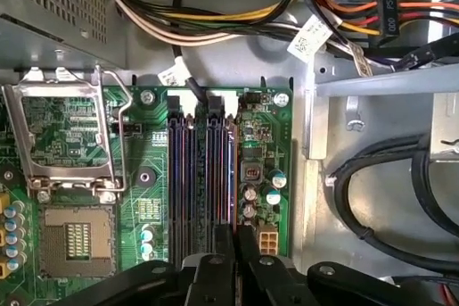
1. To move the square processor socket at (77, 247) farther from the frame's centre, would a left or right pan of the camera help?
Right.
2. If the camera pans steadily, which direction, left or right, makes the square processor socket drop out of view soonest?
Right.
